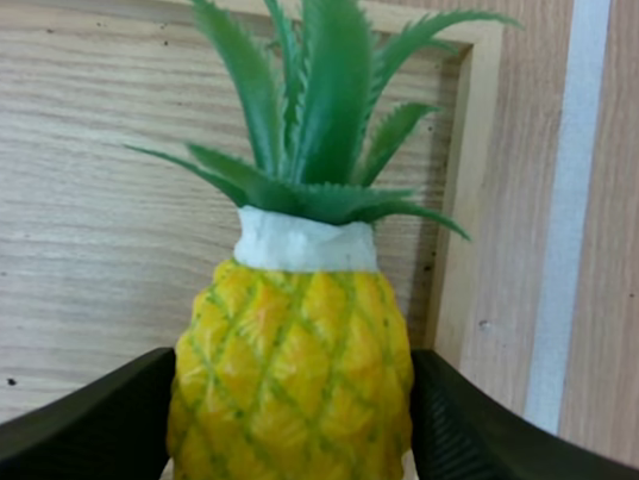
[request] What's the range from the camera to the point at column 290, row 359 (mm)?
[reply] Approximately 85 mm
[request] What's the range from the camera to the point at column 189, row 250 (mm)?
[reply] Approximately 146 mm
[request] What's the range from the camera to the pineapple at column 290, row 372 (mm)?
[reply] Approximately 85 mm
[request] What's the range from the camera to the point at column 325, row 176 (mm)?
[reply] Approximately 91 mm
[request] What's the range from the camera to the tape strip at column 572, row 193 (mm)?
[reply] Approximately 146 mm
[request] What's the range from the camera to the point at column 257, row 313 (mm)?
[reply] Approximately 89 mm
